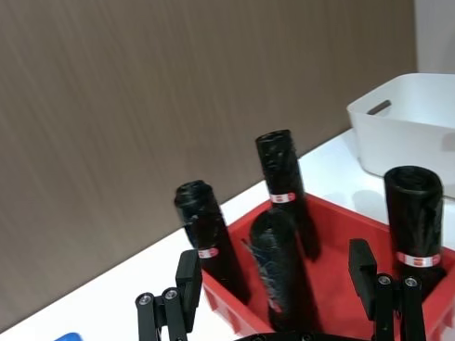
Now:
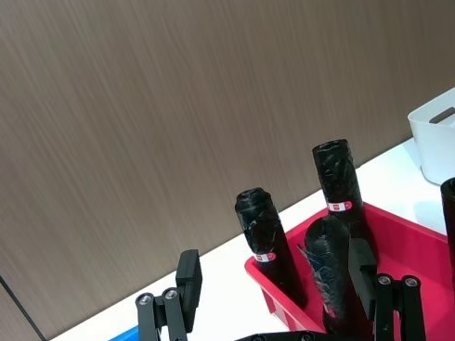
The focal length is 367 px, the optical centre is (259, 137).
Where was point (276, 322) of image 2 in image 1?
[218, 319]
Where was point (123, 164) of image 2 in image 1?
[47, 157]
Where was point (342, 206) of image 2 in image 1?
[285, 197]
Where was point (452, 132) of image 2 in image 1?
[389, 124]
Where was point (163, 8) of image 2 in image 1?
out of view
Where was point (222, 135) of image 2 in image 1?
[160, 125]
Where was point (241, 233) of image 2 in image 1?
[181, 229]
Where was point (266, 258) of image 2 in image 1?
[207, 254]
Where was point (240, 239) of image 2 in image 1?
[180, 234]
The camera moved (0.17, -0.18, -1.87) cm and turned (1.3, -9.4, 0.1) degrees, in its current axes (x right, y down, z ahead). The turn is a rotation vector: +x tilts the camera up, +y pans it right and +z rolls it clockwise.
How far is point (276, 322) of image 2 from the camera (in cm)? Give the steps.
In image 1: (218, 319)
Lens distortion: small
Without the rotation = (218, 319) rotated by (-1.3, 9.4, -0.1) degrees = (279, 329)
Disparity in y = 329 - 322 = 7 px, too small to triangulate
Estimated depth ~ 43.7 cm
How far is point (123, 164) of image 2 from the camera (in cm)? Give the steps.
In image 1: (47, 157)
Lens distortion: small
Without the rotation = (47, 157) rotated by (-1.3, 9.4, -0.1) degrees = (121, 164)
Disparity in x = 121 - 123 = -2 px, too small to triangulate
Estimated depth ~ 51.8 cm
